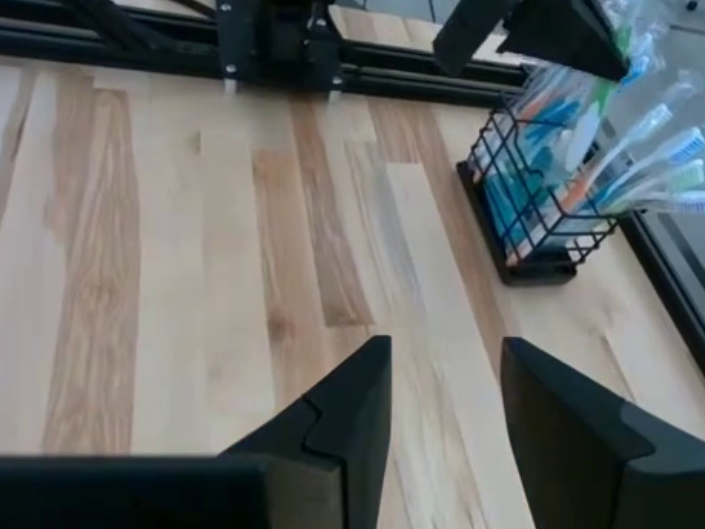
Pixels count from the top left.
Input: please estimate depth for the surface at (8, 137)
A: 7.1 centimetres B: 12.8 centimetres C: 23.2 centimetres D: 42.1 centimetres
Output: D
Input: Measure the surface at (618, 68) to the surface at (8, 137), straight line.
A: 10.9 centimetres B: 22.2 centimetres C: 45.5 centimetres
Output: C
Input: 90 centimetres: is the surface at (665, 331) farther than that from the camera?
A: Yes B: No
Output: B
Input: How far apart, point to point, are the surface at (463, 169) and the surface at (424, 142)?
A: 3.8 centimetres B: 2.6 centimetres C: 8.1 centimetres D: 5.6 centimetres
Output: D
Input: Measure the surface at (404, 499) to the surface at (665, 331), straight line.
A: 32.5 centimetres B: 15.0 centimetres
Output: A
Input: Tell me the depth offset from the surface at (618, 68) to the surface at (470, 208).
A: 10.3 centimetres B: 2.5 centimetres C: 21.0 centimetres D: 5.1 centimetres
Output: C
